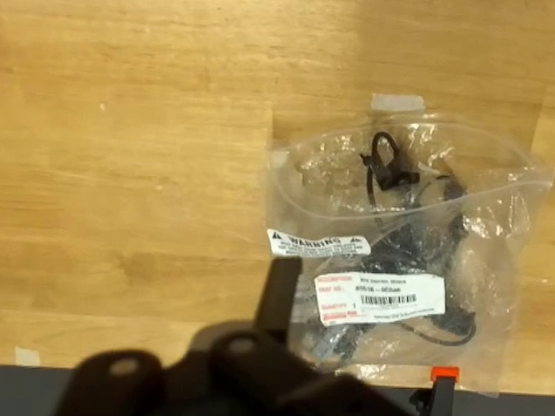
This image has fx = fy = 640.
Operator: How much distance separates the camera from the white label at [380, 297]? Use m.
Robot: 0.571m
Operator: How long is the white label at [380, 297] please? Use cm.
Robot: 11.5cm
